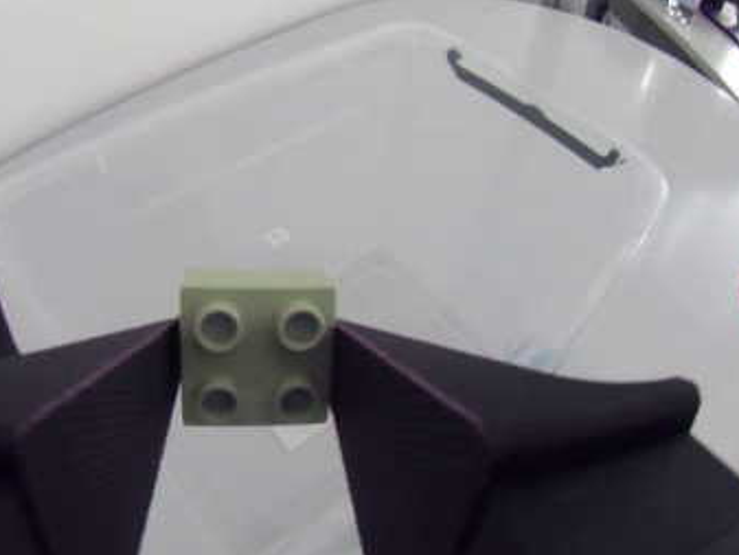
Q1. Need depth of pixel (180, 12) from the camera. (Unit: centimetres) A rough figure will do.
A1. Approximately 47 centimeters.

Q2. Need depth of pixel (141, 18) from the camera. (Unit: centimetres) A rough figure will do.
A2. Approximately 44 centimeters.

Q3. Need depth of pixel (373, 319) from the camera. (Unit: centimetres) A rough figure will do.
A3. Approximately 36 centimeters.

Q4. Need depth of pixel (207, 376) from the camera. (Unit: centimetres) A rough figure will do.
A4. Approximately 9 centimeters.

